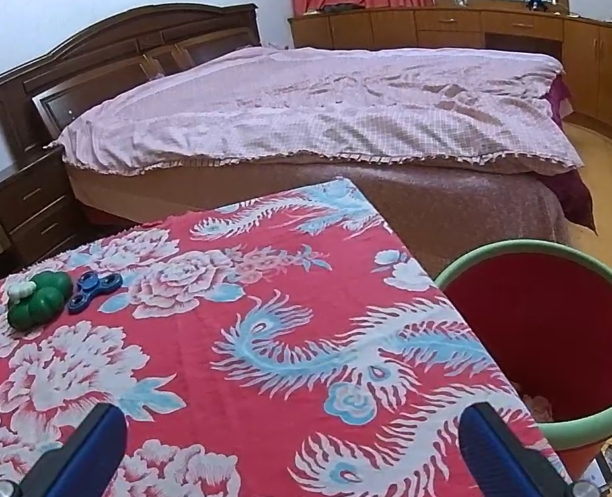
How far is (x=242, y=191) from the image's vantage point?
1.07 metres

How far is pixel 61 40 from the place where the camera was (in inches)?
68.24

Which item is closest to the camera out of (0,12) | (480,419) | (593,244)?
(480,419)

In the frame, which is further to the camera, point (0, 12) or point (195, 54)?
point (195, 54)

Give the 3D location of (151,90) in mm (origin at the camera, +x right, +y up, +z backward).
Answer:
(-784, 835, -1888)

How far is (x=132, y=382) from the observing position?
295mm

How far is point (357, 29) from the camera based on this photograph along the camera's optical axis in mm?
2984

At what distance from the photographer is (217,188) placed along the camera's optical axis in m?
1.12

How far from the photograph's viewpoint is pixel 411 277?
1.163 feet

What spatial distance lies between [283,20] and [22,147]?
2471 mm

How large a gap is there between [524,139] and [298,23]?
314.3 cm

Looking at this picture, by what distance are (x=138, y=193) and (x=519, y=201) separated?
1219 millimetres

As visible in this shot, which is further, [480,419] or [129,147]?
[129,147]

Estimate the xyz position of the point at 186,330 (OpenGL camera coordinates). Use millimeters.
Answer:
(-105, -71, -340)

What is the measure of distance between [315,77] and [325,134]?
2.867 ft

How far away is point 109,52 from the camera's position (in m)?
1.97

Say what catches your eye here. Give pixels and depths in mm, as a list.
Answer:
- round red bin [564, 335]: 400 mm

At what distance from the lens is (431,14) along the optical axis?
2603 millimetres
